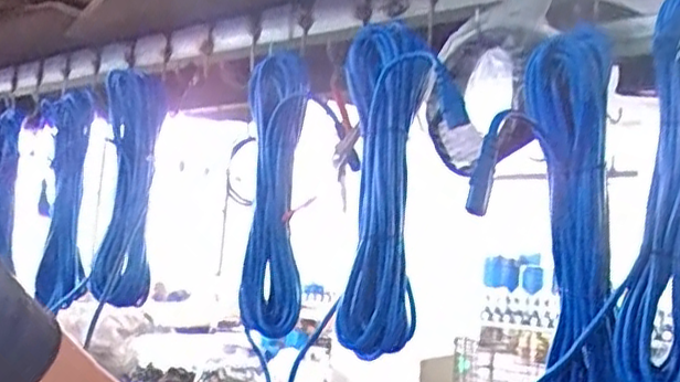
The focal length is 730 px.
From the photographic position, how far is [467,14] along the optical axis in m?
0.82

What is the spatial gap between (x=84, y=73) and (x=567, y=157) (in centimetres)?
96.5

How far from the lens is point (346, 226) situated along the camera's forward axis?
3.145 feet

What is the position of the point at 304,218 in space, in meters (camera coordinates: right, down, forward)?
(-0.051, 0.039, 1.041)

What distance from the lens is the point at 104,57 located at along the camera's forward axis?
128.0 centimetres

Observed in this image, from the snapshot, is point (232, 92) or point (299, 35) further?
point (232, 92)

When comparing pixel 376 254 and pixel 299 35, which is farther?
pixel 299 35

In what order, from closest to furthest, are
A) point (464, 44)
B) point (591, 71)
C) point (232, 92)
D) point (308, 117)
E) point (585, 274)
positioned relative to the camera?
point (591, 71), point (585, 274), point (464, 44), point (308, 117), point (232, 92)

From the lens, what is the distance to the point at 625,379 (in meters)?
0.67

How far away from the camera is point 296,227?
3.488 feet

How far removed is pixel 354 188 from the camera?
891mm

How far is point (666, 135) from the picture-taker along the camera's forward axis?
2.189ft

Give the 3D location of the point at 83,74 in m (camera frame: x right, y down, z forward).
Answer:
(-0.467, -0.212, 1.321)

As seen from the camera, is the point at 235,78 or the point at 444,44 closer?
the point at 444,44

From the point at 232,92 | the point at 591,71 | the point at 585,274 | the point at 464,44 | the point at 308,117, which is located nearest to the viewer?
the point at 591,71

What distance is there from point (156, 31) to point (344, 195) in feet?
1.59

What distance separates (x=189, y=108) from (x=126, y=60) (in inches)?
7.10

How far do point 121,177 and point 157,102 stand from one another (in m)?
0.13

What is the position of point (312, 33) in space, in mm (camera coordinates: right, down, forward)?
(-36, -211, 974)

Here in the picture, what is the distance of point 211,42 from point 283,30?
156mm

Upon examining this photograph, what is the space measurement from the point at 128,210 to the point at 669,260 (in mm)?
817

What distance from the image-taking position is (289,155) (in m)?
0.95

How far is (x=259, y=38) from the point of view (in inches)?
41.82
